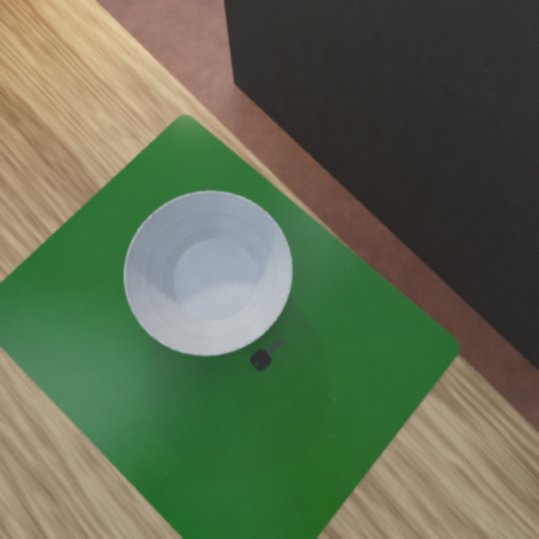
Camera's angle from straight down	12°
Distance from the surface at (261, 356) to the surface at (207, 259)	14.3 centimeters
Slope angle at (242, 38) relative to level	90°
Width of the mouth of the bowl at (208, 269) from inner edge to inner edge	18.8 centimeters
